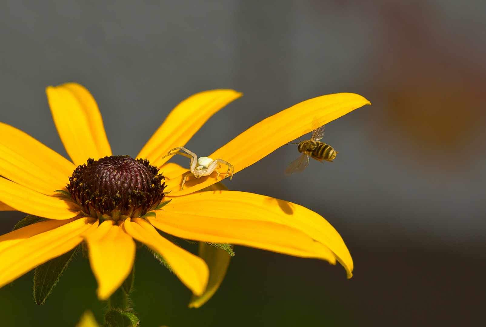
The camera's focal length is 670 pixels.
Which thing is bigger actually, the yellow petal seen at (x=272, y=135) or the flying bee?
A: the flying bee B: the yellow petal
B
